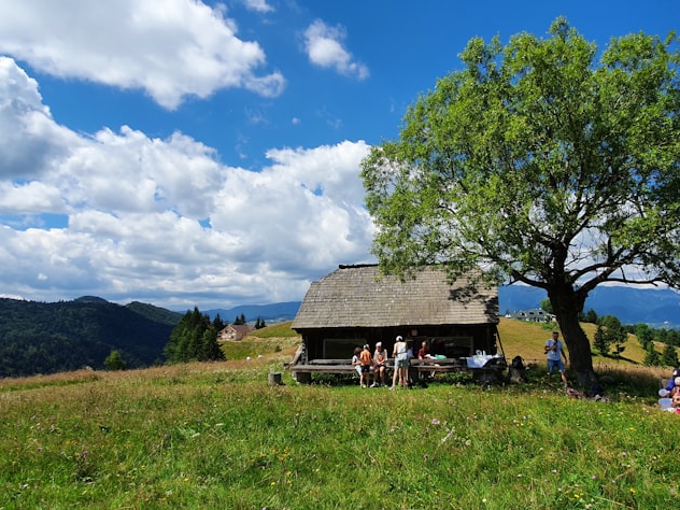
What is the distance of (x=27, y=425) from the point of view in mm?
10880

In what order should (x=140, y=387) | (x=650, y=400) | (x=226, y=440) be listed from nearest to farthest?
(x=226, y=440)
(x=650, y=400)
(x=140, y=387)

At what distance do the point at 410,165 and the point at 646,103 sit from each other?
8123mm

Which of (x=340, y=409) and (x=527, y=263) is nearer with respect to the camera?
(x=340, y=409)

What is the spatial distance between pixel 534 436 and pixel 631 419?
2.53 m

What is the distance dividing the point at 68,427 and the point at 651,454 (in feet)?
35.0

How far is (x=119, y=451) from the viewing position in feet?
29.2

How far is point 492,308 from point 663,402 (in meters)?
11.0

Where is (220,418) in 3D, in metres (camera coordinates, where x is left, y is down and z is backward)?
(2.48, 3.51, -10.93)

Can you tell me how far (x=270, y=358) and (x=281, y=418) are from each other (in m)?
25.9

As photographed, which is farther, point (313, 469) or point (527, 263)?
point (527, 263)

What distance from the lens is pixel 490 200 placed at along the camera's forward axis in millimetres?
13700

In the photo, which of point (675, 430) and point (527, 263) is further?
point (527, 263)

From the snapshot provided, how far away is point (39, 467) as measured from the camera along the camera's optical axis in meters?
8.30

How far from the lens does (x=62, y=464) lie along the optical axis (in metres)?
8.37

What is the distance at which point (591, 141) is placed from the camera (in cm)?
1352

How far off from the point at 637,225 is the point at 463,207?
4.89 metres

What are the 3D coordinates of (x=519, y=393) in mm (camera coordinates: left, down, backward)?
(-5261, 4045, -13378)

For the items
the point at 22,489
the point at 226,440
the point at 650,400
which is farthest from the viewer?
the point at 650,400

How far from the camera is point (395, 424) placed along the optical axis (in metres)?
9.54

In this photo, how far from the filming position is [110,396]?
14.5 metres

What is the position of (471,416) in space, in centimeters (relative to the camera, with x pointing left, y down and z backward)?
(-275, 335, -962)

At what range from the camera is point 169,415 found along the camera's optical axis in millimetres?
11087
